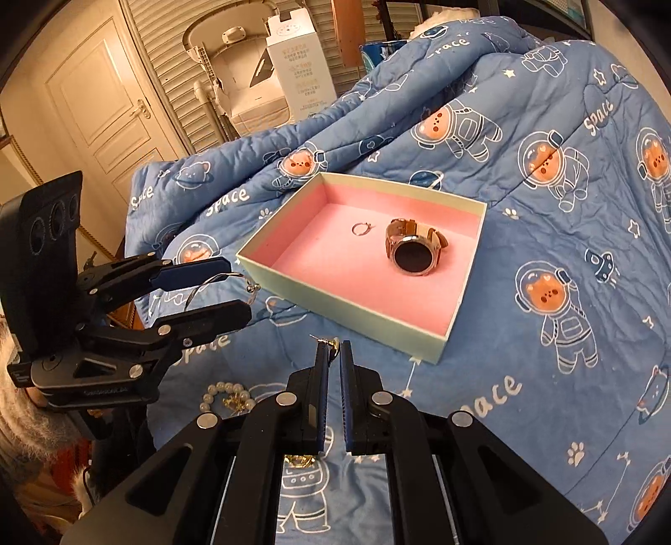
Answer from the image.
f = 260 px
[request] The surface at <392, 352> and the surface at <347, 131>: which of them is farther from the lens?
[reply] the surface at <347, 131>
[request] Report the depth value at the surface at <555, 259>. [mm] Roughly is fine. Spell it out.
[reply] one hundred ninety-eight millimetres
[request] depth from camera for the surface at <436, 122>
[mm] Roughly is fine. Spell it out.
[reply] two hundred fifty-three millimetres
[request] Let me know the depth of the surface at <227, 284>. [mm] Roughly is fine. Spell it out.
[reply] two hundred seventy-three millimetres
